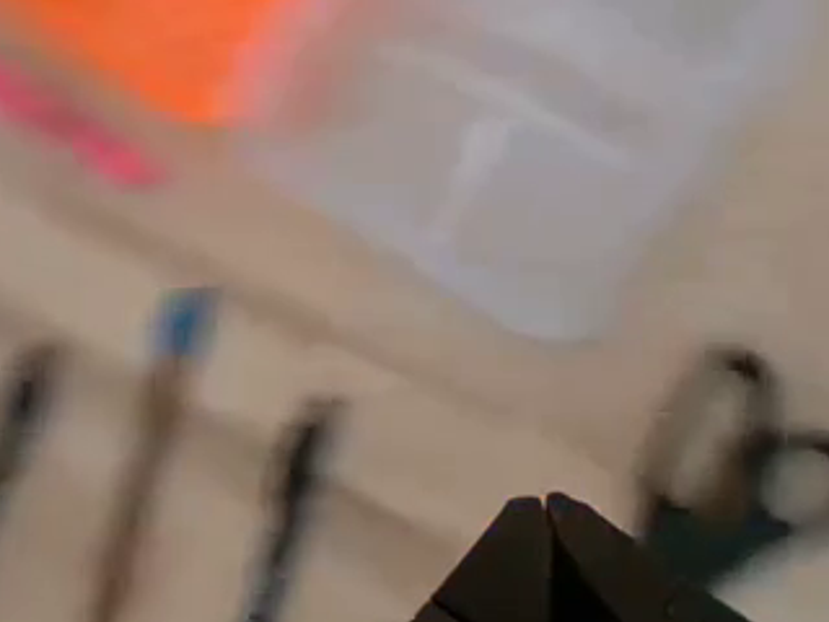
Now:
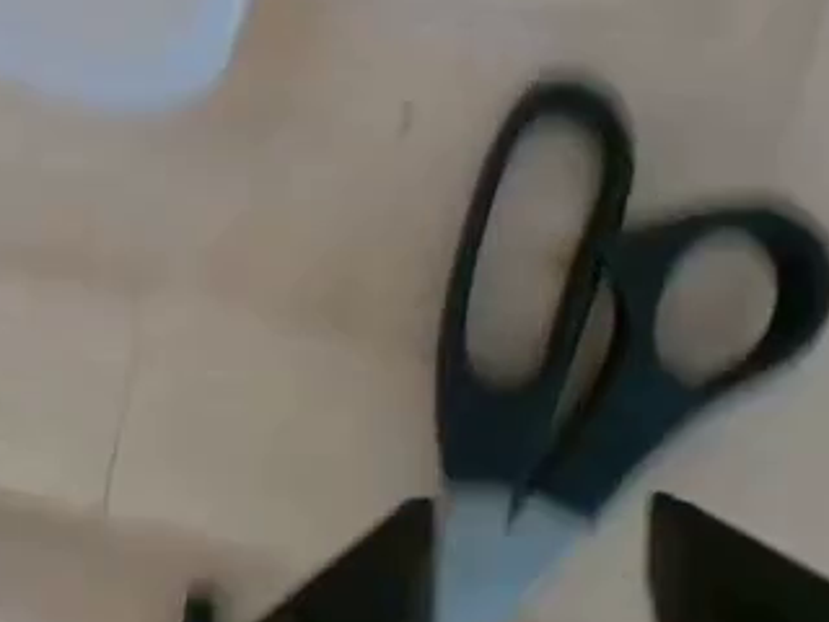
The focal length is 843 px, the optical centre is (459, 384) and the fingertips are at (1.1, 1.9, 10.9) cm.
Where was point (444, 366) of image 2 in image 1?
[650, 488]
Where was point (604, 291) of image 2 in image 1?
[743, 466]
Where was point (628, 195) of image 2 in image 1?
[776, 418]
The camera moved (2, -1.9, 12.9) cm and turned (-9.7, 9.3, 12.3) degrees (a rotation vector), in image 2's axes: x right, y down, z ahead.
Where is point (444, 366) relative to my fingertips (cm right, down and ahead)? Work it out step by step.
Same point in image 1: (650, 488)
Lens distortion: small
Corrected for the turn = (650, 488) rotated by (9.7, -9.3, -12.3) degrees = (512, 317)
Disparity in x = 512 - 444 = 68 px
Pixels from centre = 512 - 459 = 53 px
Depth = (focal length × move right - pixels from centre × move ahead) / disparity = (843 × 2 - 53 × 12.9) / 68 = (1686 - 683.7) / 68 = 1002.3 / 68 = 14.7 cm
Right of the camera = (x - centre x) × depth / focal length = (444 - 459) × 14.7 / 843 = -0.3 cm
Down from the camera = (y - centre y) × depth / focal length = (366 - 384) × 14.7 / 843 = -0.3 cm
From the fingertips = (right, down, depth) - fingertips = (-0.3, -0.3, 14.7) - (1.1, 1.9, 10.9) = (-1.4, -2.2, 3.8) cm
If I closed now, would that point be between the fingertips? no
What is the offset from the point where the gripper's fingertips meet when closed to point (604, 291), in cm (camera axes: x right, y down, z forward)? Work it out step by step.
Same point in image 1: (743, 466)
Lens distortion: small, but the shift is too small to rely on once the turn is undone
Depth by eye ≈ 15.8 cm
Right of the camera = (x - centre x) × depth / focal length = (604 - 459) × 15.8 / 843 = 2.7 cm
Down from the camera = (y - centre y) × depth / focal length = (291 - 384) × 15.8 / 843 = -1.7 cm
From the fingertips = (right, down, depth) - fingertips = (2.7, -1.7, 15.8) - (1.1, 1.9, 10.9) = (1.6, -3.6, 4.9) cm
If I closed now, would that point be between the fingertips? no
